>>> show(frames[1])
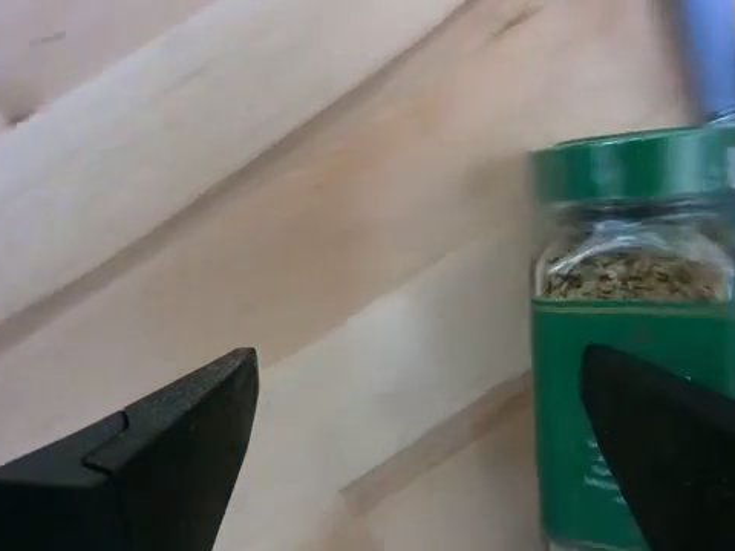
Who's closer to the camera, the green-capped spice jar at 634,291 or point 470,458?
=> The green-capped spice jar at 634,291
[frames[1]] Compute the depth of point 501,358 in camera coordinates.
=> 13.9 cm
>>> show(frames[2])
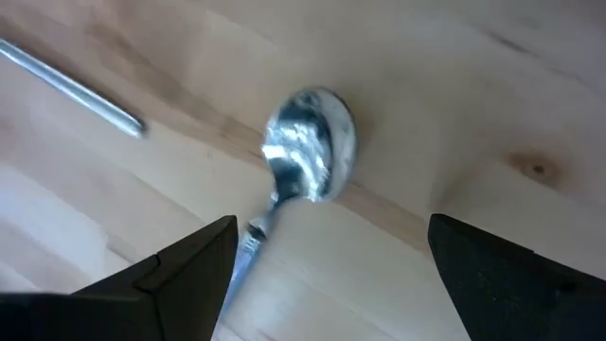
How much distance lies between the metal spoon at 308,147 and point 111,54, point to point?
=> 10.3 cm
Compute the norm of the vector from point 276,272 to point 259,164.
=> 5.2 cm
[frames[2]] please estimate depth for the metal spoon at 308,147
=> 9.9 cm
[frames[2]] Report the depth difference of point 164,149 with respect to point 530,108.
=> 4.7 cm
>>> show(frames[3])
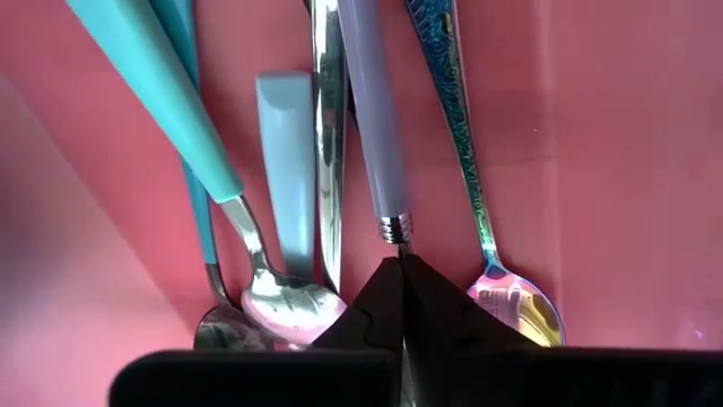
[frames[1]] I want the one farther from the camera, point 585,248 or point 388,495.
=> Point 388,495
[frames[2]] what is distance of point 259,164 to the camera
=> 12.9 cm
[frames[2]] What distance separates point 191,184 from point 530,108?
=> 13.4 cm
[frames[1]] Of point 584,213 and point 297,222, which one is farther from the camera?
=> Point 297,222
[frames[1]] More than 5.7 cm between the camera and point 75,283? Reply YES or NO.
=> YES
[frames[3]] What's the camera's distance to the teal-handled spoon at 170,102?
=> 9.8 cm
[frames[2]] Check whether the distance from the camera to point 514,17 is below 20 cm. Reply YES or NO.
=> YES
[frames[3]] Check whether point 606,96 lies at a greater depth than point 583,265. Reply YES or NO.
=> NO
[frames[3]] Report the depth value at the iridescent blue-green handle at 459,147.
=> 10.1 cm
